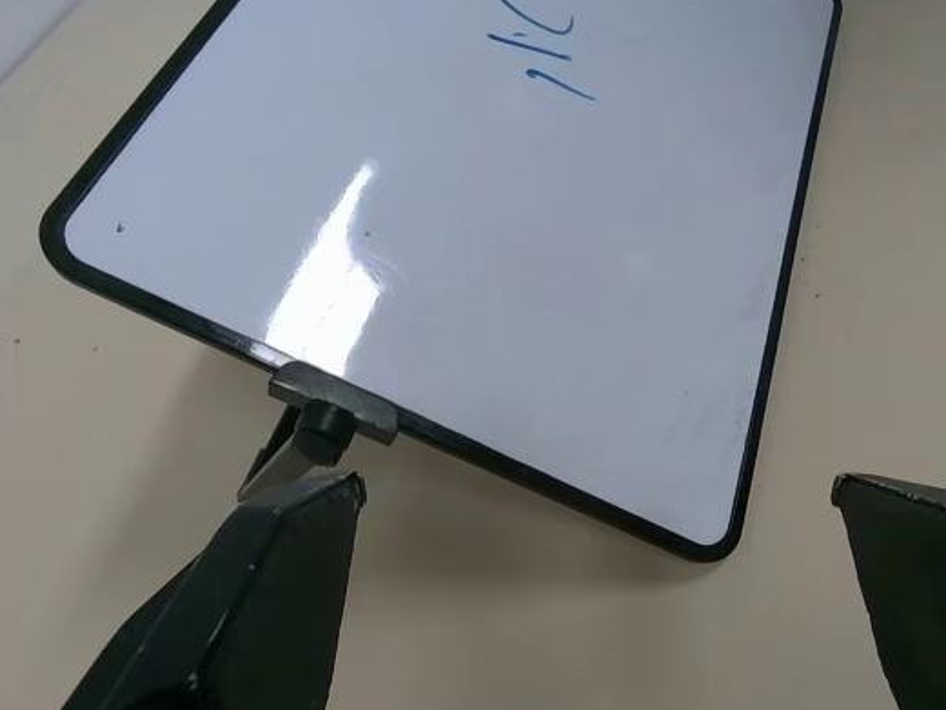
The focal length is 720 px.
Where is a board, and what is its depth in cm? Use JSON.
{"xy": [512, 213], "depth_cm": 18.7}
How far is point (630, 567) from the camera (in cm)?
19.7
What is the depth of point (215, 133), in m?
0.157
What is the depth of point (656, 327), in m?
0.197
